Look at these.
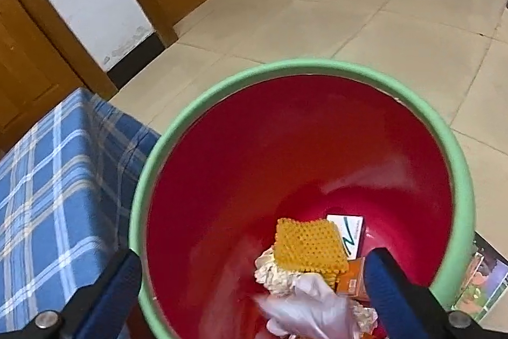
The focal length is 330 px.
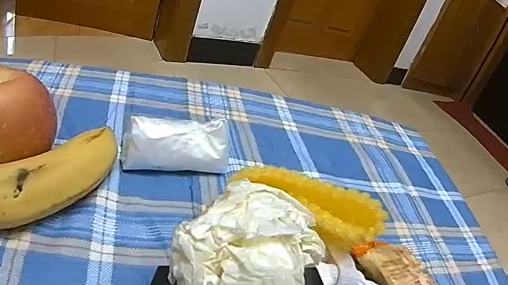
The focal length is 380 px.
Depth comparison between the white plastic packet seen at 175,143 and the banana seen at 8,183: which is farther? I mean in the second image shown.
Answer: white plastic packet
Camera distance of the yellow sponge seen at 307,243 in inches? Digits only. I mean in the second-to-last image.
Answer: 14.8
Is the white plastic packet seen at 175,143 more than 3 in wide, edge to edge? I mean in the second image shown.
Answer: no
